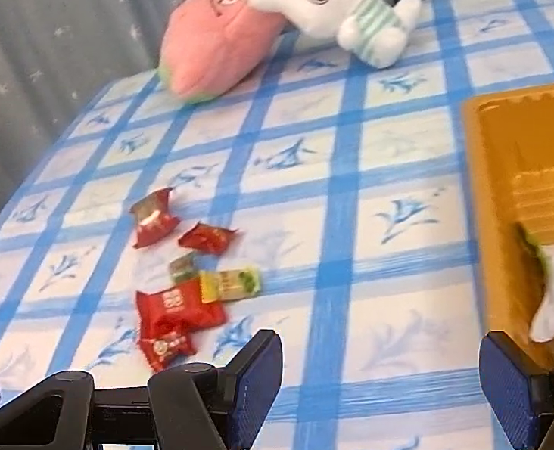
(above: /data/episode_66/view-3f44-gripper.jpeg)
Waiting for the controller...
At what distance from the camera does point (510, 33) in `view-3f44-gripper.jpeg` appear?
around 24 inches
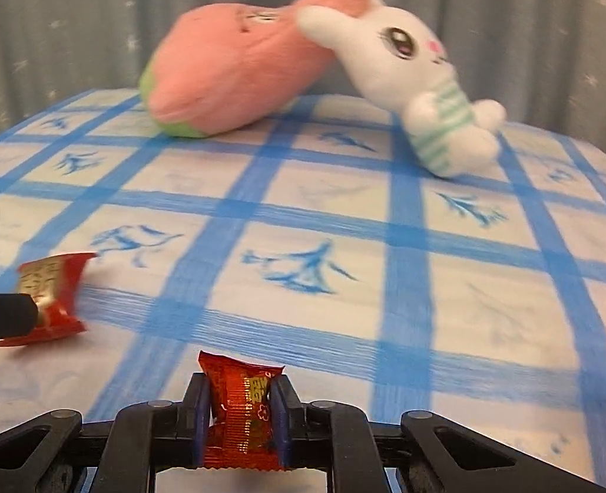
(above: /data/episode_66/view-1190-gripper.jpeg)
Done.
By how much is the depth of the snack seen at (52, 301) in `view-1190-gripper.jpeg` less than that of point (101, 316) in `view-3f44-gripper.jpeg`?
11 inches
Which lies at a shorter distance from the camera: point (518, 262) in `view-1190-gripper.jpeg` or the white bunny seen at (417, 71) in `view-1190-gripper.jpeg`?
point (518, 262) in `view-1190-gripper.jpeg`
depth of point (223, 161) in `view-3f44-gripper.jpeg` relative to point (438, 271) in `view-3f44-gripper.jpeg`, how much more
around 8 inches
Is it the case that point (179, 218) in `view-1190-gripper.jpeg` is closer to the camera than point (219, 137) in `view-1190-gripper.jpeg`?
yes
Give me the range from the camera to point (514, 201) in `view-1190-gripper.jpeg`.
around 14 inches
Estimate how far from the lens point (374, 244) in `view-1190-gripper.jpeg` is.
around 11 inches
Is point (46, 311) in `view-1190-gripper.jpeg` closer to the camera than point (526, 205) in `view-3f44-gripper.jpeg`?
yes
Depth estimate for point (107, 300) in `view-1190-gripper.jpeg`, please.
around 9 inches
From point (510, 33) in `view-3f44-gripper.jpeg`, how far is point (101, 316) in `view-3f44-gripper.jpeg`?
around 22 inches
